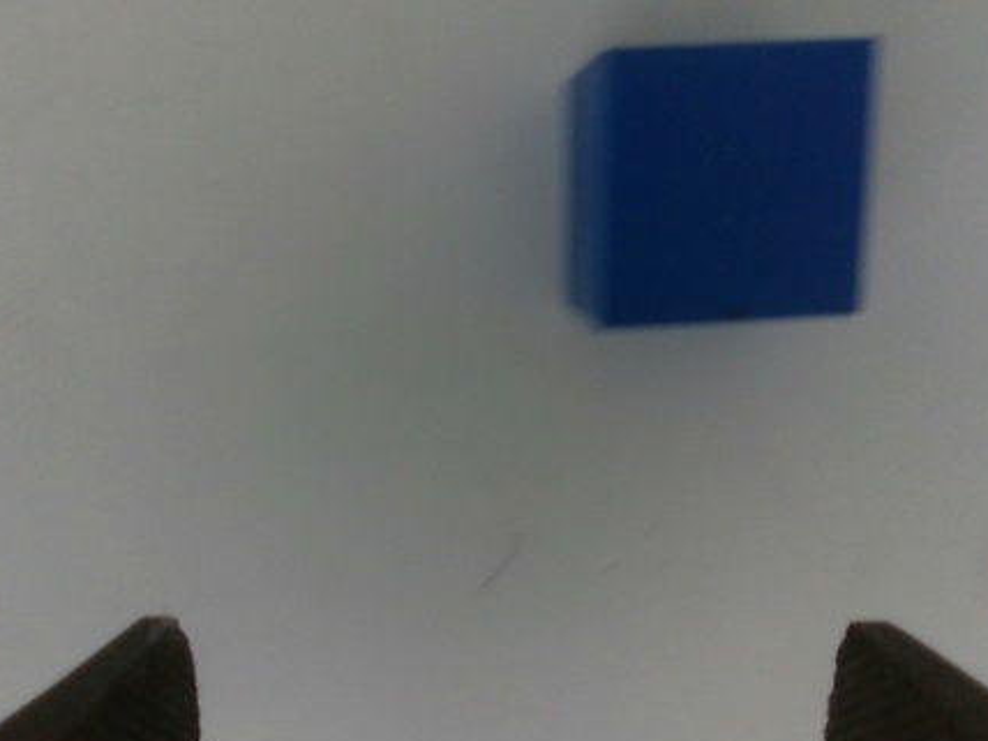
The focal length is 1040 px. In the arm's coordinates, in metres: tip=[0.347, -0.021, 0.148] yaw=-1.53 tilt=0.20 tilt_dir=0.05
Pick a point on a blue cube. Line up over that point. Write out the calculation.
Blue cube: at (725, 183)
Where the gripper would land: (488, 452)
Error right in the picture ≈ 0.044 m
Error up in the picture ≈ 0.062 m
Picture right, in the arm's axes = (cos(yaw), sin(yaw)) = (cos(-1.53), sin(-1.53)) = (0.041, -0.999)
Picture up, in the arm's axes = (-sin(yaw), cos(yaw)) = (0.999, 0.041)
Move = error right × picture right + error up × picture up = 0.044 × (0.041, -0.999) + 0.062 × (0.999, 0.041) = (0.064, -0.041) m
Goal = tip + move = (0.347, -0.021) + (0.064, -0.041) = (0.411, -0.062) m
Distance to move = √(0.064² + (-0.041)²) = 0.076 m
Lined up to begin with (within 0.02 m)? 0.076 ≥ 0.02, so no
